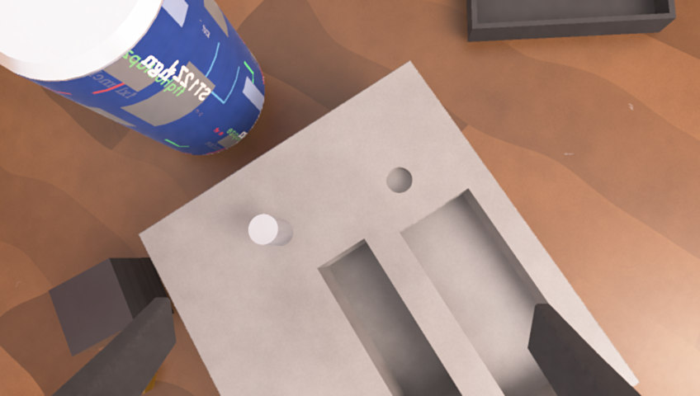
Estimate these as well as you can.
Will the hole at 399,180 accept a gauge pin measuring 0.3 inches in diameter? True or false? True
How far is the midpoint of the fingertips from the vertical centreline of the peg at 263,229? About 1.8 inches
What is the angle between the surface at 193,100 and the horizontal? About 90 deg
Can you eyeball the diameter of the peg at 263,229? About 0.4 inches
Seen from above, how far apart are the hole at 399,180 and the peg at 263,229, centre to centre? About 2.1 inches
